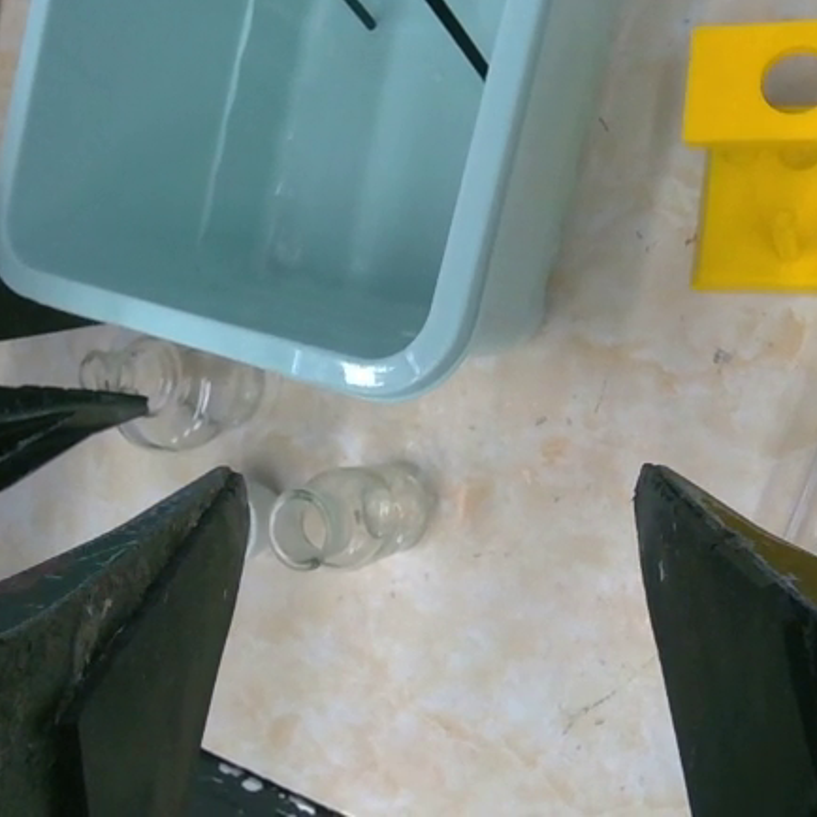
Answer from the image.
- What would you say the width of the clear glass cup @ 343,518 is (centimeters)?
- My estimate is 4.2 cm.
